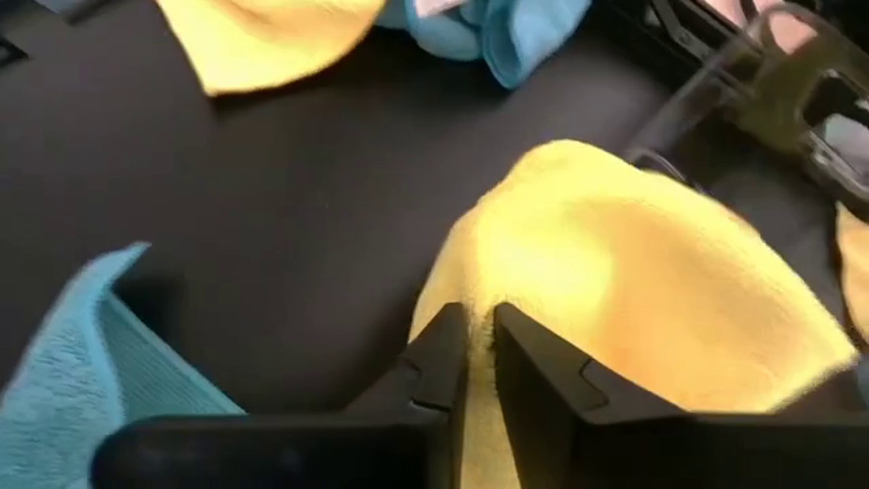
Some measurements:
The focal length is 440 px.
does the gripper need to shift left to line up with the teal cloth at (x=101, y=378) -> Yes.
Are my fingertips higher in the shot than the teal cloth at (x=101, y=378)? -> Yes.
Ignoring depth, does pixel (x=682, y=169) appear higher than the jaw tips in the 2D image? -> Yes.
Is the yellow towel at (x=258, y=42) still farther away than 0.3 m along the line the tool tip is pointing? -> No.
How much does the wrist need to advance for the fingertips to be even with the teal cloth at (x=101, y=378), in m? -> Approximately 0.022 m.
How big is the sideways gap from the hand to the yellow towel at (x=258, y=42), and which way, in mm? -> Left: 106 mm.
